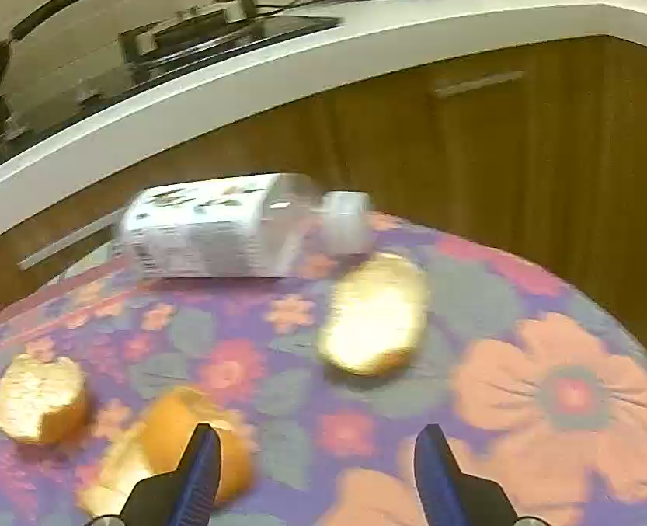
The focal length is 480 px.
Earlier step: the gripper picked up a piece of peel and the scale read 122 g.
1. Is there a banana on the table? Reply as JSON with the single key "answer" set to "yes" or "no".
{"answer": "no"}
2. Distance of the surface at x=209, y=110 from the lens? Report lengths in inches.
17.5 in.
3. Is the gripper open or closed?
The gripper is open.
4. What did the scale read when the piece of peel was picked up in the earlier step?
The scale read 122 g.
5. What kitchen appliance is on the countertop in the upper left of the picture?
It is a gas stove.
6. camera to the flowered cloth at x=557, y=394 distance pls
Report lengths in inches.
8.1 in.
